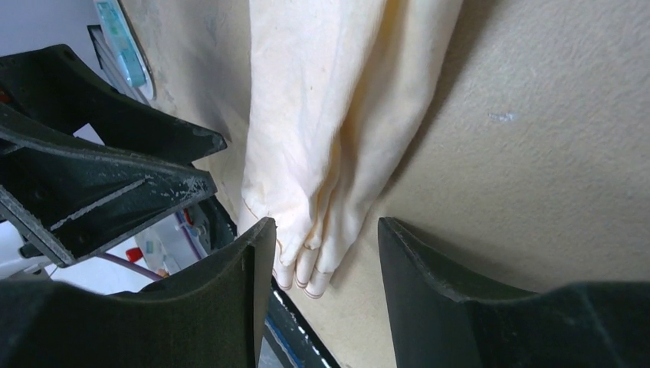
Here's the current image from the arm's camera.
**Question:** How far is the spot at pixel (x=411, y=317) from me, looking through this camera?
[1] 4 inches
[2] 8 inches
**Answer:** [1] 4 inches

**Question:** How much distance separates the camera from the spot at pixel (x=421, y=58)?
[1] 7 inches
[2] 4 inches
**Answer:** [2] 4 inches

**Question:** how far is it the spot at pixel (x=421, y=58) to the spot at pixel (x=230, y=284)
[1] 7 inches
[2] 10 inches
[3] 5 inches
[4] 3 inches
**Answer:** [4] 3 inches

**Question:** What's the distance to the spot at pixel (x=261, y=289) from the camera position?
[1] 7 inches
[2] 5 inches
**Answer:** [2] 5 inches

